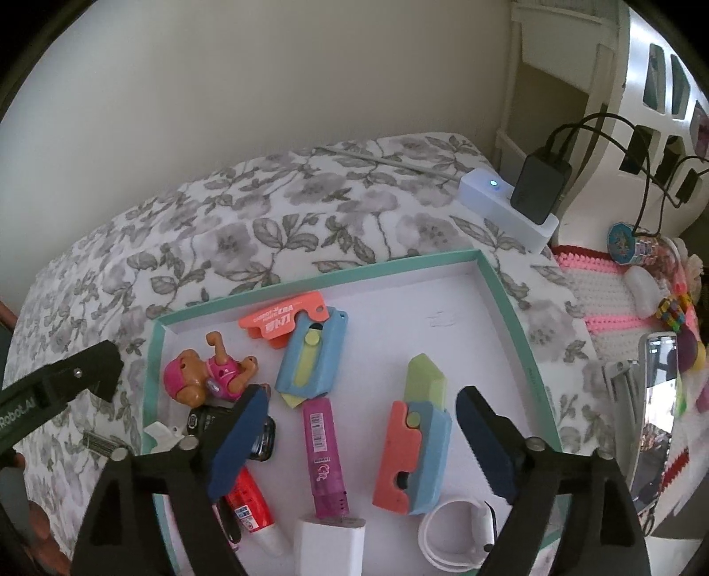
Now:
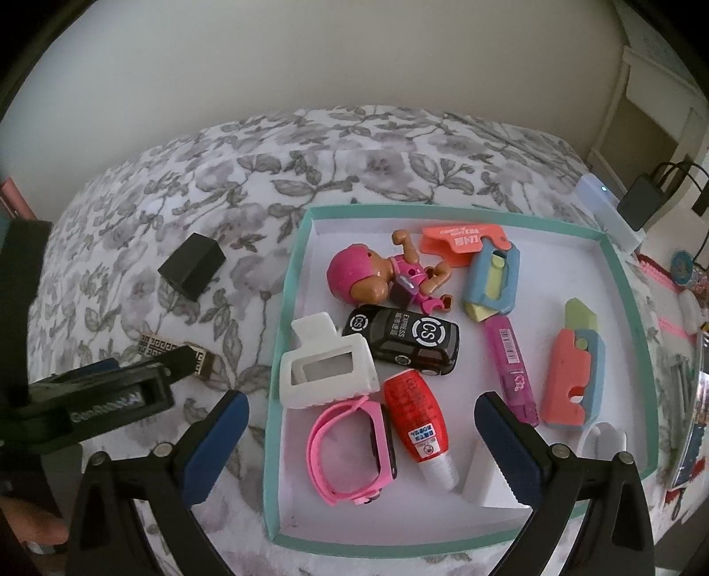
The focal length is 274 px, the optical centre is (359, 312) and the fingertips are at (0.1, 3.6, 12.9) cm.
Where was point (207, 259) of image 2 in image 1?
[110, 365]
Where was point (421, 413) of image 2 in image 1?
[237, 497]
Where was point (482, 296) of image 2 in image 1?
[288, 384]
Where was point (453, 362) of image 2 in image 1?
[266, 451]
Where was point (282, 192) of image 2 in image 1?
[156, 290]
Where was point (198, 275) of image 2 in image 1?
[107, 380]
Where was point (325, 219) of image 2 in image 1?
[173, 323]
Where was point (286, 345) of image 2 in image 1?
[151, 443]
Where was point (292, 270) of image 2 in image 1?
[149, 378]
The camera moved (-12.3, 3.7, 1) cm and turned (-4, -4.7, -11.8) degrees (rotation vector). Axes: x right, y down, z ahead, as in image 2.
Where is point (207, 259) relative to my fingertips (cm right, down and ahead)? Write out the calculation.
Same point in image 1: (110, 365)
Lens distortion: too large to triangulate
Estimated depth ≈ 20.3 cm
Right of the camera ≈ -12.9 cm
Down from the camera ≈ -4.5 cm
From the fingertips = (right, down, depth) - fingertips = (-12.9, -4.5, 20.3) - (0.1, 3.6, 12.9) = (-13.0, -8.1, 7.4) cm
Would the fingertips close on that exact spot? no
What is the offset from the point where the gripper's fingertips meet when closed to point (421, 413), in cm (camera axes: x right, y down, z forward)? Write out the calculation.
Same point in image 1: (237, 497)
Lens distortion: too large to triangulate
Estimated depth ≈ 13.9 cm
Right of the camera ≈ 3.4 cm
Down from the camera ≈ 5.5 cm
From the fingertips = (right, down, depth) - fingertips = (3.4, 5.5, 13.9) - (0.1, 3.6, 12.9) = (3.3, 1.9, 1.0) cm
Would the fingertips close on that exact spot? no
